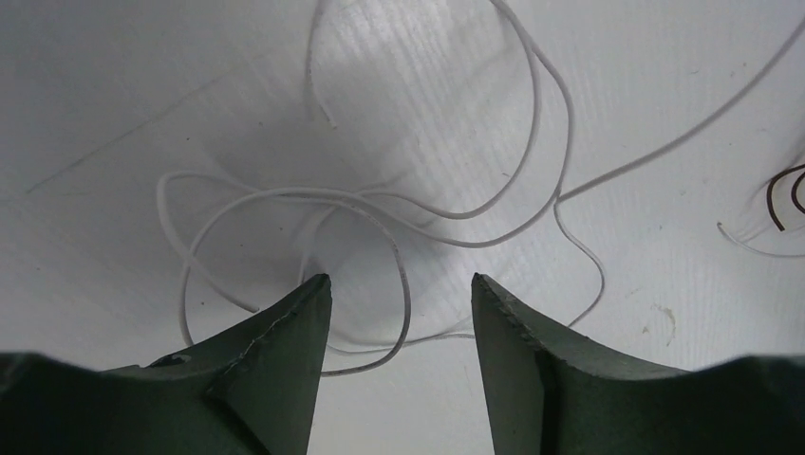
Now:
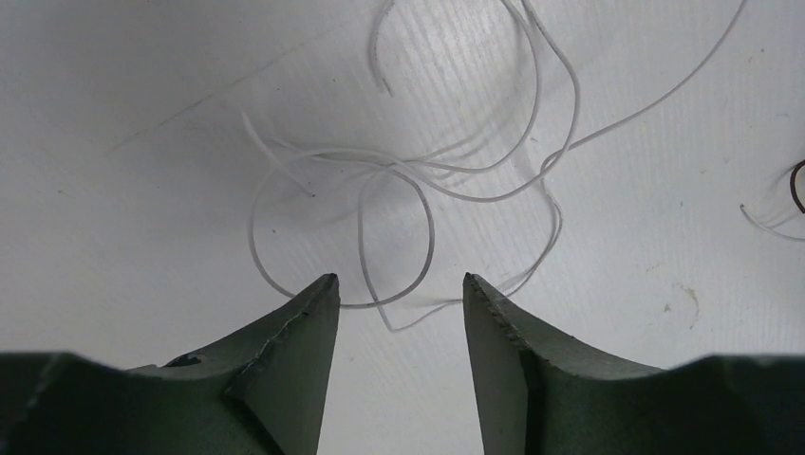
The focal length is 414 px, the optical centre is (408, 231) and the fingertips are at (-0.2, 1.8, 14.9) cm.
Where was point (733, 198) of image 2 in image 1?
[711, 217]
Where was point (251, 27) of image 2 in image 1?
[142, 63]
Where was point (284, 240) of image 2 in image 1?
[215, 313]
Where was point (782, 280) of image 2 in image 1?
[753, 289]
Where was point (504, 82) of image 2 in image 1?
[469, 114]
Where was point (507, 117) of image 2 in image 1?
[475, 152]
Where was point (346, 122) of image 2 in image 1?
[284, 167]
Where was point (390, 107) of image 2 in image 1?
[338, 146]
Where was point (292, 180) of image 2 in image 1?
[227, 230]
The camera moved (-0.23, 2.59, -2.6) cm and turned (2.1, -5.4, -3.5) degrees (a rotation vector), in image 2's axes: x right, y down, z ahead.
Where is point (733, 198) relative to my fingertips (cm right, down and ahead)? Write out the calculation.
Same point in image 1: (711, 217)
Lens distortion: small
Corrected for the turn = (711, 217) rotated by (-2.1, 5.4, 3.5) degrees = (775, 253)
Shift in y = 253 - 198 = 55 px
Pixels from centre = 253 - 231 = 22 px
Depth = (focal length · move down - pixels from centre · move ahead) / shift = (414 · 2.59 - 22 · (-2.6)) / 55 = (1072.26 - (-57.2)) / 55 = 1129.46 / 55 = 20.5 cm
Right of the camera ≈ 16.4 cm
Down from the camera ≈ -1.6 cm
Offset = (right, down, depth) - fingertips = (16.4, -1.6, 20.5) - (-0.2, 1.8, 14.9) = (16.6, -3.4, 5.6) cm
Would closing now pinch that exact spot? no
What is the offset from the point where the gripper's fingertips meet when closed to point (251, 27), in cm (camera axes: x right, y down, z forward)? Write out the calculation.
Same point in image 1: (142, 63)
Lens distortion: small
Corrected for the turn = (142, 63) rotated by (-2.1, 5.4, 3.5) degrees = (207, 75)
Shift in y = 75 - 27 = 48 px
Pixels from centre = 75 - 231 = -156 px
Depth = (focal length · move down - pixels from centre · move ahead) / shift = (414 · 2.59 - (-156) · (-2.6)) / 48 = (1072.26 - 405.6) / 48 = 666.66 / 48 = 13.9 cm
Right of the camera = (x - centre x) · depth / focal length = (251 - 408) · 13.9 / 414 = -5.3 cm
Down from the camera = (y - centre y) · depth / focal length = (27 - 231) · 13.9 / 414 = -6.8 cm
Offset = (right, down, depth) - fingertips = (-5.3, -6.8, 13.9) - (-0.2, 1.8, 14.9) = (-5.1, -8.6, -1.0) cm
Would closing now pinch that exact spot? no
